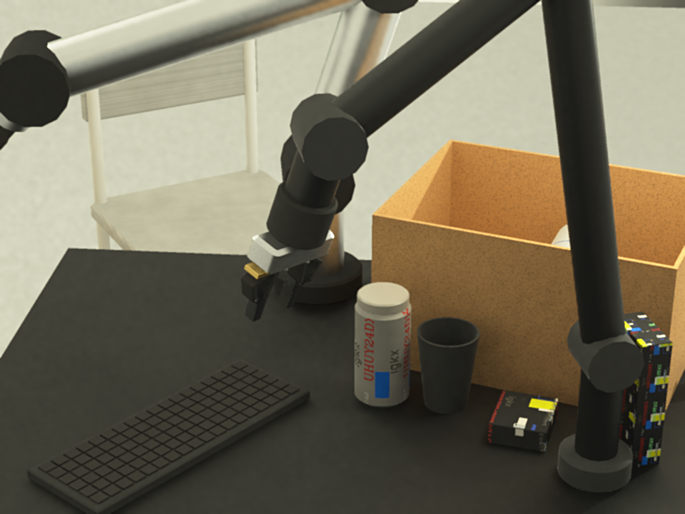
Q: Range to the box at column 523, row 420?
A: 1.78 m
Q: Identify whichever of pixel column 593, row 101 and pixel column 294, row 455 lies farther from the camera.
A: Pixel column 294, row 455
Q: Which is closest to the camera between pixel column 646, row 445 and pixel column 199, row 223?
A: Pixel column 646, row 445
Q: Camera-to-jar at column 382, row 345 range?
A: 1.82 m
